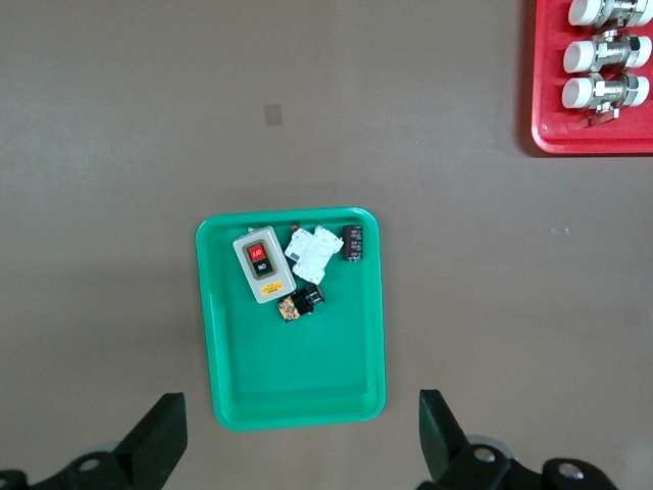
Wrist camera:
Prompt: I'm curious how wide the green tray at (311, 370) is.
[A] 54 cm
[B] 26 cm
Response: [B] 26 cm

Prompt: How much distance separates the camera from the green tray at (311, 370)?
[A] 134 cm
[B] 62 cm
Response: [B] 62 cm

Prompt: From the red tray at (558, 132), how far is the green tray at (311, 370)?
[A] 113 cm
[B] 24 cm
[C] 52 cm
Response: [C] 52 cm

